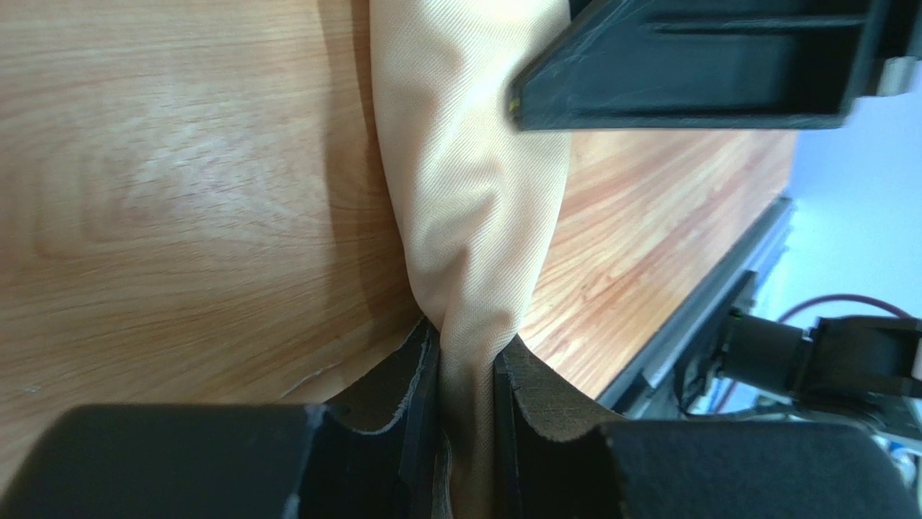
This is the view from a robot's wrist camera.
Say how far the tool tip is from the cloth at pixel (476, 162). I need it in inches. Number only.
Answer: 2.1
